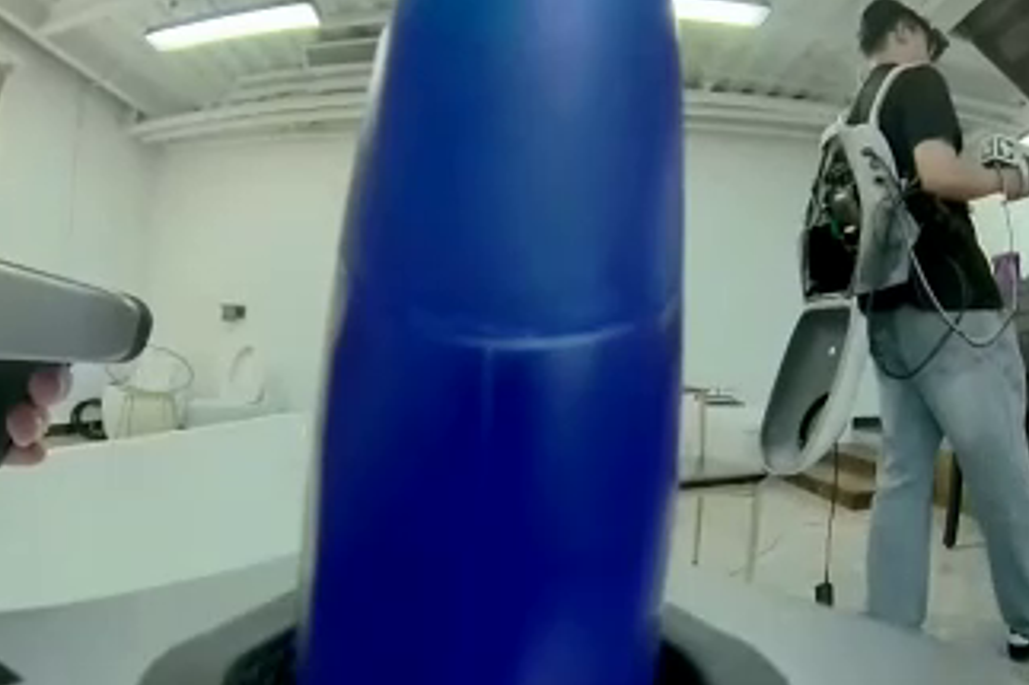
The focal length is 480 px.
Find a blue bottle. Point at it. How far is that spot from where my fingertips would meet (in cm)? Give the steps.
Where the fingertips would meet: pixel (451, 517), depth ≈ 10.7 cm
Blue bottle: pixel (498, 418), depth ≈ 10.4 cm
Ahead = object depth − fingertip depth = 10.4 − 10.7 = -0.3 cm
Right of the fingertips ≈ 1.1 cm
Down from the fingertips ≈ -2.5 cm
Total distance = √(ahead² + right² + down²) = √((-0.3)² + 1.1² + (-2.5)²) = 2.7 cm
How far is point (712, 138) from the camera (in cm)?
336.6
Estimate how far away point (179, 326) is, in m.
3.51
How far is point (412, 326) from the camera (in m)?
0.11
